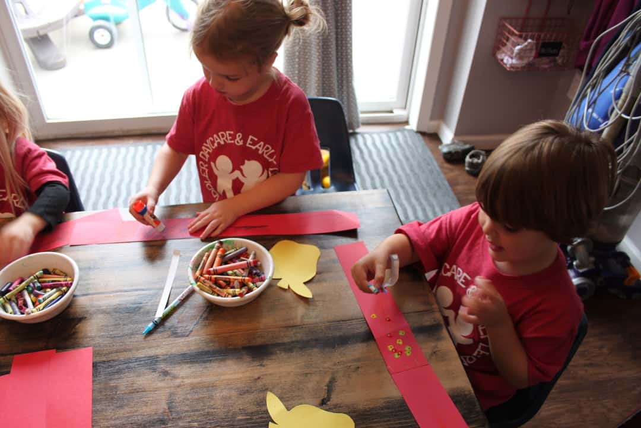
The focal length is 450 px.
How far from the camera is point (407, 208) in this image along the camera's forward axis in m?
2.29

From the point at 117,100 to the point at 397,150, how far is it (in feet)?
5.81

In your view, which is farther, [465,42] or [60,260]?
[465,42]

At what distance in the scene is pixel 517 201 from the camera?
71 cm

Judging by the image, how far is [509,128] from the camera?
267 centimetres

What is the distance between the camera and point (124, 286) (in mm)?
862

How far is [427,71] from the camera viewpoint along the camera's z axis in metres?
2.58

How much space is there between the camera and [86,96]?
283cm

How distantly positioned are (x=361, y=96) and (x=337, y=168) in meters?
1.61

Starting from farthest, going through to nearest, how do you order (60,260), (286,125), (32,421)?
1. (286,125)
2. (60,260)
3. (32,421)

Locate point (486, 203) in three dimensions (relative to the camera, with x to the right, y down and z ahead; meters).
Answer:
(0.28, -0.02, 0.75)

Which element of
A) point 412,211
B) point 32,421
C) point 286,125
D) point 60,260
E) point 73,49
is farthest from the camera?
point 73,49

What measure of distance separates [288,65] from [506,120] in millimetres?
1287

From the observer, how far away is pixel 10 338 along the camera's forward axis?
2.53 feet

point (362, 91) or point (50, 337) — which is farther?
point (362, 91)

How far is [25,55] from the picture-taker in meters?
2.41

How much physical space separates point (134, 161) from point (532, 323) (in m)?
2.31

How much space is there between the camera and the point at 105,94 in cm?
284

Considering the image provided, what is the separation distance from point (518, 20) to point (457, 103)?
0.52 m

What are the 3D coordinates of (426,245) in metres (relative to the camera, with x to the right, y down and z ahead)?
(0.22, 0.07, 0.95)

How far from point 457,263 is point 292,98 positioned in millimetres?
555

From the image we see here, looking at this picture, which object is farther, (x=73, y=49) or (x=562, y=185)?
(x=73, y=49)

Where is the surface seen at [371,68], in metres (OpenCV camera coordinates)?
(0.34, -0.98, 3.05)
